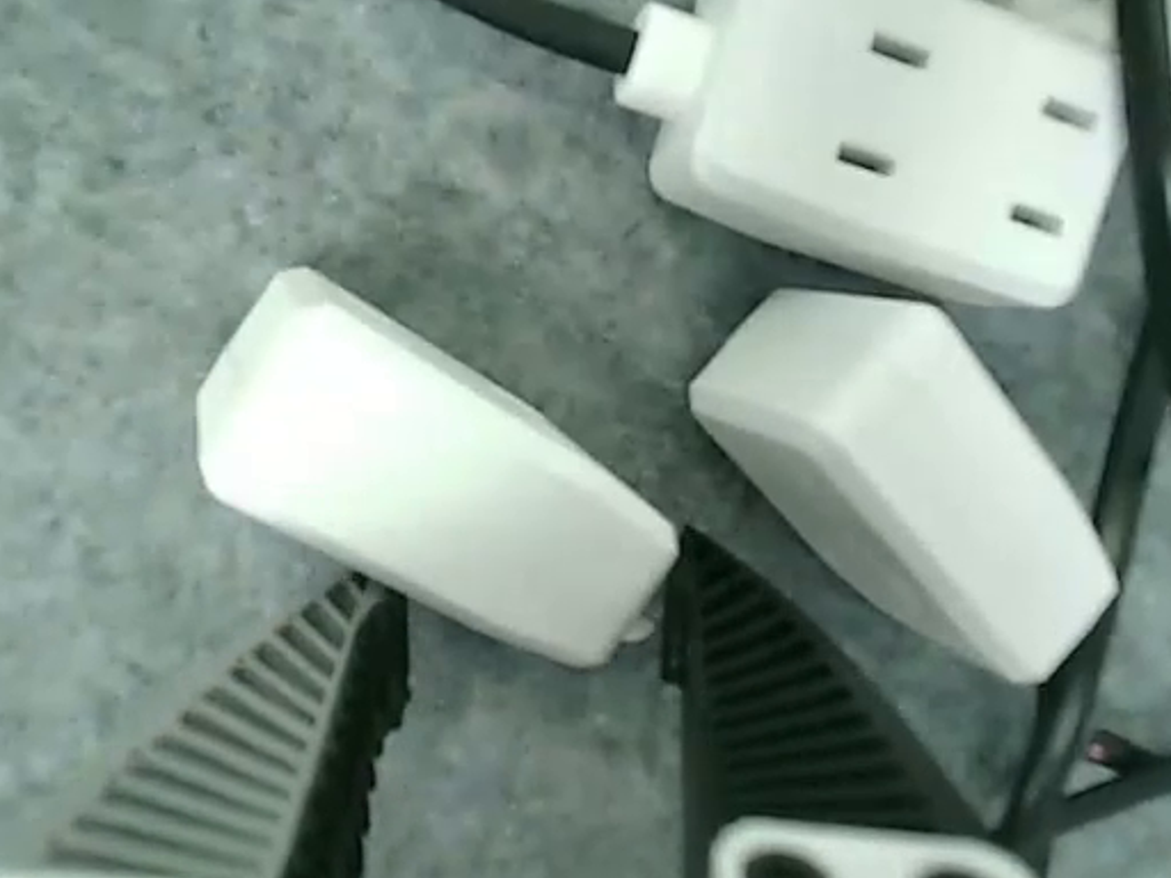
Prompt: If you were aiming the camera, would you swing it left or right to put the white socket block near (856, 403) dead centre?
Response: right

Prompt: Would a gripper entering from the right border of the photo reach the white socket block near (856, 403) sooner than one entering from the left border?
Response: yes

